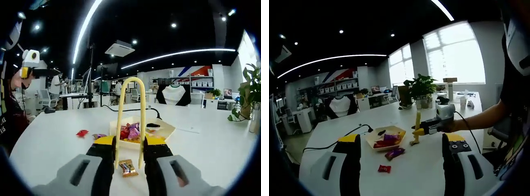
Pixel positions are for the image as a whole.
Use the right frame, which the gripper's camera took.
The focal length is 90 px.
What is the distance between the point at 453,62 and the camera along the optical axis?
184.2 cm

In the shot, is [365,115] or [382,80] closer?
[365,115]

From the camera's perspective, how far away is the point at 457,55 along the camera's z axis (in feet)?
5.60

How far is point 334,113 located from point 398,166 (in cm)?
102.0

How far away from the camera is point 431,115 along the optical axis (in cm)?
66.2

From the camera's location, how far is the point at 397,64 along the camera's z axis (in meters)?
3.62

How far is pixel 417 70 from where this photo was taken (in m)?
2.81

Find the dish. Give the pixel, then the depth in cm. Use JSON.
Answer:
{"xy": [370, 140], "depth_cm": 37.6}

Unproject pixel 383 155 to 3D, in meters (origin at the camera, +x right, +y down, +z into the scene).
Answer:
(-0.074, 0.240, 0.289)

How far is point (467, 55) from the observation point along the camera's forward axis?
1479 millimetres

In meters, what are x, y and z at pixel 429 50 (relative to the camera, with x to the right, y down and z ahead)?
(0.866, -1.469, 2.291)

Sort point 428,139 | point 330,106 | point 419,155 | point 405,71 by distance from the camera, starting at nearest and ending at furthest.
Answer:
point 419,155 < point 428,139 < point 330,106 < point 405,71

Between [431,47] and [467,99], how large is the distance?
201.0 cm

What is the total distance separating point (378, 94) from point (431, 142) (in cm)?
286.9

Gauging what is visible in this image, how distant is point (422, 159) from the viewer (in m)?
0.25

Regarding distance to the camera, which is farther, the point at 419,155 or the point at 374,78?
the point at 374,78

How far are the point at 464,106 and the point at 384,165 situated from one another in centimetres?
77.7

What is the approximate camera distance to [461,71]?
68.30 inches
